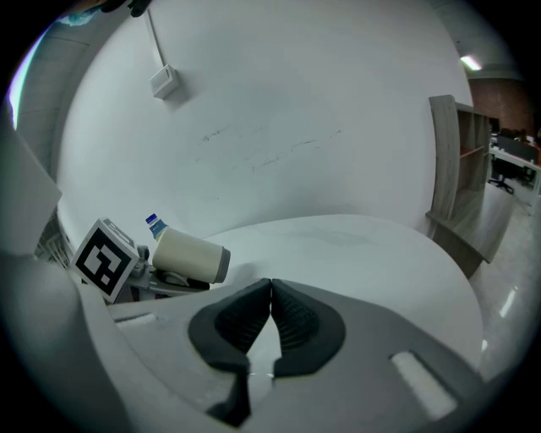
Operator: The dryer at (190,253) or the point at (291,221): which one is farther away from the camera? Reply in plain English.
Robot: The point at (291,221) is more distant.
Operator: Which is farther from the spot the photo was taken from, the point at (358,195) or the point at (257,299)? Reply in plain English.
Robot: That would be the point at (358,195).
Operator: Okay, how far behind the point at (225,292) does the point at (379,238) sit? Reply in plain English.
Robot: 4.6 inches.
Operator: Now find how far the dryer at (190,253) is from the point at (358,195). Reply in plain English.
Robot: Best guess: 21.2 inches.
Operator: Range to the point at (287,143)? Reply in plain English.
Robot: Approximately 14.1 inches.
